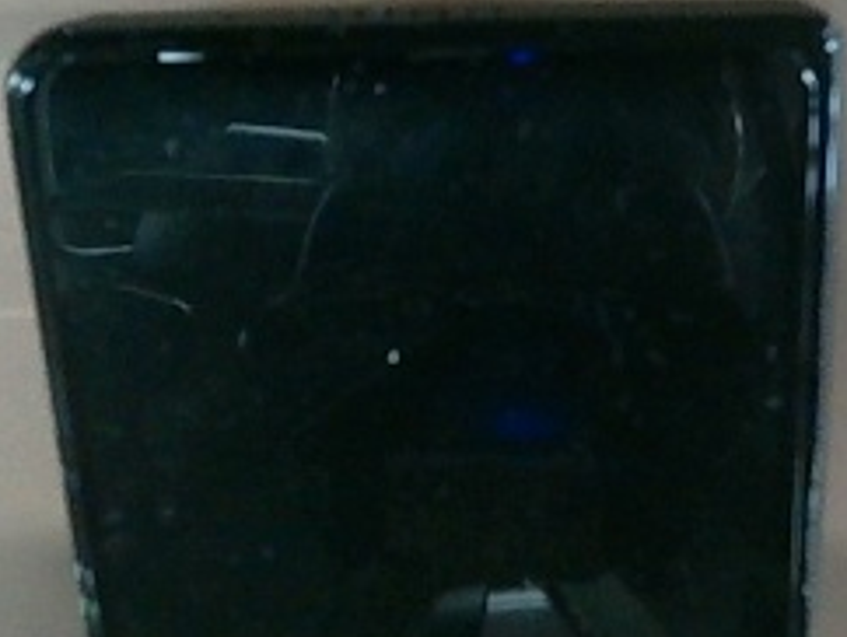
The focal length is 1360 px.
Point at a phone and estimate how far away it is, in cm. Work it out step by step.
Pixel: (432, 299)
Edge pixels: (78, 556), (810, 550)
Size in the image = sqrt((810 - 78)^2 + (556 - 550)^2) = 732 px
Physical size ≈ 6.8 cm
Distance = focal length * physical size / size in the image = 1360 * 6.8 / 732 = 12.6 cm
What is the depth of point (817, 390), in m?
0.119
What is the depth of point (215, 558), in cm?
12.4
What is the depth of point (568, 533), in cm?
12.2
